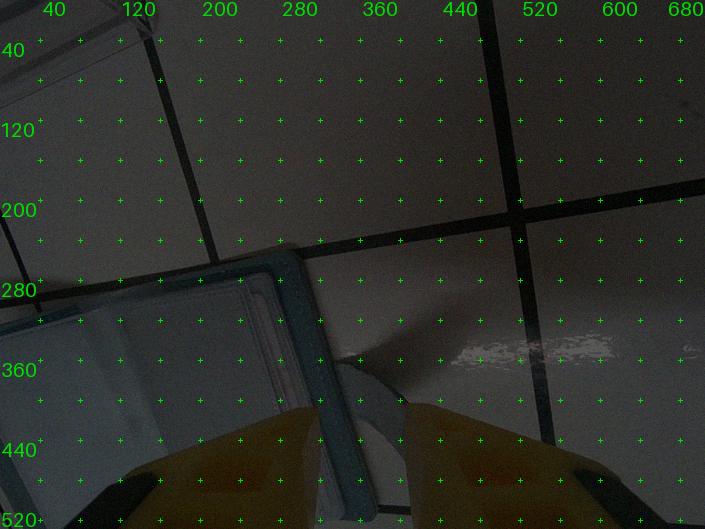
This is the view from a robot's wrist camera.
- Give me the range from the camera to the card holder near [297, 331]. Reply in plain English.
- Seen from the camera, the card holder near [297, 331] lies at a depth of 146 millimeters.
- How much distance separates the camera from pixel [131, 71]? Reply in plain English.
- The camera is separated from pixel [131, 71] by 141 millimeters.
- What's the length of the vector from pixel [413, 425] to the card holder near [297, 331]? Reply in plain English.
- The distance from pixel [413, 425] to the card holder near [297, 331] is 74 millimeters.
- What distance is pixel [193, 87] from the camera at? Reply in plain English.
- By my estimate, pixel [193, 87] is 136 millimeters from the camera.
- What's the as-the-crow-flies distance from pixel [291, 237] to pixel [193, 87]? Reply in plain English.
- As the crow flies, pixel [291, 237] to pixel [193, 87] is 56 millimeters.
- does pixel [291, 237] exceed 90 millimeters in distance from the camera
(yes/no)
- yes
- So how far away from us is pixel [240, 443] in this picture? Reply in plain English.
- The range from the camera to pixel [240, 443] is 73 millimeters.
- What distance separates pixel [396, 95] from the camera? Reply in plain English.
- Along the camera's viewing axis, pixel [396, 95] is 118 millimeters out.
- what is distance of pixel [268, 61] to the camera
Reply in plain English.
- The distance from the camera to pixel [268, 61] comes out to 126 millimeters.
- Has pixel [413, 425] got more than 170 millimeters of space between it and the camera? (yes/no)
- no
